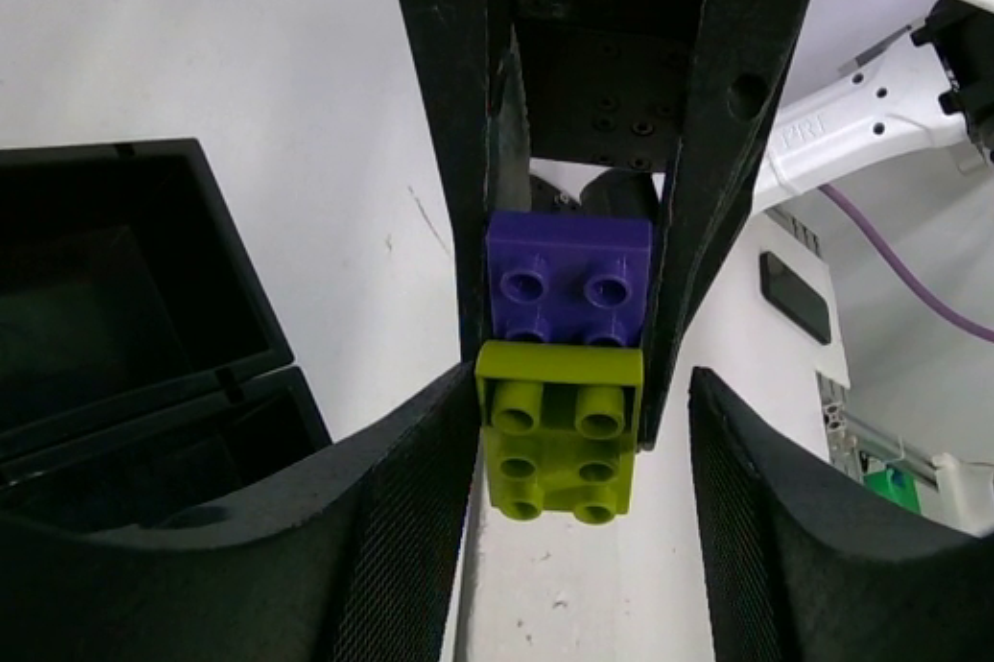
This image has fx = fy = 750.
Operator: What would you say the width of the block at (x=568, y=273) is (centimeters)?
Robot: Something like 3.0 centimeters.
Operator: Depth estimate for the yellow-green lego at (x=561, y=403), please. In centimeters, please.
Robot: Depth: 14.3 centimeters.
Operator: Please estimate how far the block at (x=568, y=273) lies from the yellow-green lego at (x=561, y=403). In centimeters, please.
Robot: Roughly 2.5 centimeters.
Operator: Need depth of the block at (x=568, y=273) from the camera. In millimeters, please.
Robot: It's roughly 142 millimeters from the lens.
